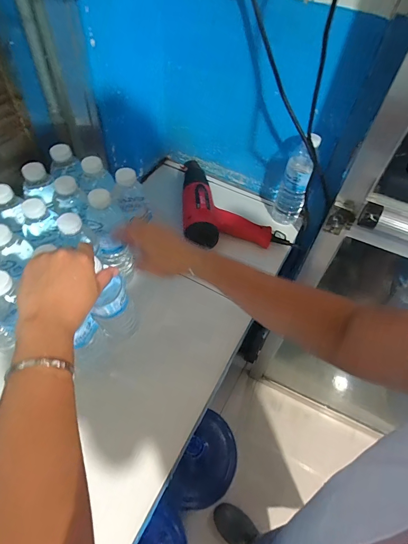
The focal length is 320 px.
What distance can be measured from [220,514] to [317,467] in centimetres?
42.3

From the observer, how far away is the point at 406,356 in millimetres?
349

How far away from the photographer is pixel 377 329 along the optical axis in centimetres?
36.1

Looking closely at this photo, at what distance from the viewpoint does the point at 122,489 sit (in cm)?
43.9

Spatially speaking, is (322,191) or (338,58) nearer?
(338,58)

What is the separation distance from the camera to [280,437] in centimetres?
130.9

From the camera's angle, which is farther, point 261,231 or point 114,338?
point 261,231

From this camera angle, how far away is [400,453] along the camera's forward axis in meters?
0.26

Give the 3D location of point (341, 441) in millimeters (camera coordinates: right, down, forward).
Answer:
(539, 666, 1264)

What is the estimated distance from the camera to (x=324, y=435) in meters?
1.28

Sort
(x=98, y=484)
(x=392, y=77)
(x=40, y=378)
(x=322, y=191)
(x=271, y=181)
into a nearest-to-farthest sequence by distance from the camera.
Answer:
(x=40, y=378)
(x=98, y=484)
(x=392, y=77)
(x=322, y=191)
(x=271, y=181)

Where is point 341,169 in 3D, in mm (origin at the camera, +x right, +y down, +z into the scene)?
(273, -202, 637)

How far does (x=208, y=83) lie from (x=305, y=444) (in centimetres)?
130.5

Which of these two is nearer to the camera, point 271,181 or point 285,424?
point 271,181

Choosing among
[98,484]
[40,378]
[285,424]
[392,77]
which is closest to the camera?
[40,378]

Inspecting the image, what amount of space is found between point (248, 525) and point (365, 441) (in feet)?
1.76

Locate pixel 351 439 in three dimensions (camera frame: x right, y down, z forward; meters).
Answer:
(0.576, 0.654, 1.258)

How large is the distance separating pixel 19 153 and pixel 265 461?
5.482 ft

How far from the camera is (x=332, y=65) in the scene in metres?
0.54

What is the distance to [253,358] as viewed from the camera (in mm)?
1381

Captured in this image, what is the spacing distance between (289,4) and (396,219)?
1.261 feet

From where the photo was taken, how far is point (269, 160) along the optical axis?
2.405 feet

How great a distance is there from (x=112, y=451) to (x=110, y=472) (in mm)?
27
